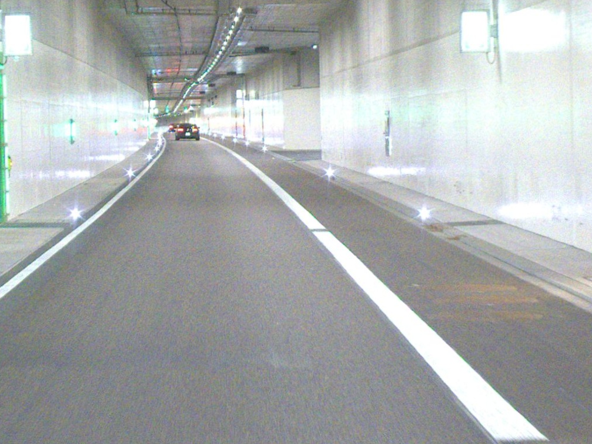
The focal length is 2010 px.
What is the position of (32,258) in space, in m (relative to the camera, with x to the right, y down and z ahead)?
(-2.94, 0.40, 22.39)

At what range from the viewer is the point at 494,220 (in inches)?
1207

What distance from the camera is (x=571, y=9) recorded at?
25.0 m

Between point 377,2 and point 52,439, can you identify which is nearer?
point 52,439

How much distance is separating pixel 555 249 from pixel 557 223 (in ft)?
9.20

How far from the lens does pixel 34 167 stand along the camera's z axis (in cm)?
3265

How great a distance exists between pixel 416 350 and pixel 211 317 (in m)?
2.63

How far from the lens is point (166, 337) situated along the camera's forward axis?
14.6 m

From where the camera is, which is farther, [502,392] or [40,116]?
[40,116]

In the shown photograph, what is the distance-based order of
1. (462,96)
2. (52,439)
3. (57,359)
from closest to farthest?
(52,439) → (57,359) → (462,96)

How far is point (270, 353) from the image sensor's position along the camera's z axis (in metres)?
13.8

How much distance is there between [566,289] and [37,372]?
24.5 feet

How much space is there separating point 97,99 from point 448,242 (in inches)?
986

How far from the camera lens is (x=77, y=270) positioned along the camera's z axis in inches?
829

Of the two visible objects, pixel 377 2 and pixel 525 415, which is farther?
pixel 377 2

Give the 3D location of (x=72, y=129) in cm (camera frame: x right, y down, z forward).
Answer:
(-452, -185, 4061)

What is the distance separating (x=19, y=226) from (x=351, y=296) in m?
11.4

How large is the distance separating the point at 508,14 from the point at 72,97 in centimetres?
1375

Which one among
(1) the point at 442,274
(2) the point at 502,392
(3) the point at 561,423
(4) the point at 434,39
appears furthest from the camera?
(4) the point at 434,39

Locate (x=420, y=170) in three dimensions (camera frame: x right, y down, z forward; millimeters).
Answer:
(2826, -1179, 46009)

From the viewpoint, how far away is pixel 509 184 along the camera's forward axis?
102ft

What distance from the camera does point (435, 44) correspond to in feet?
136

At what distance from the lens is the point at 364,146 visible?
64144 mm
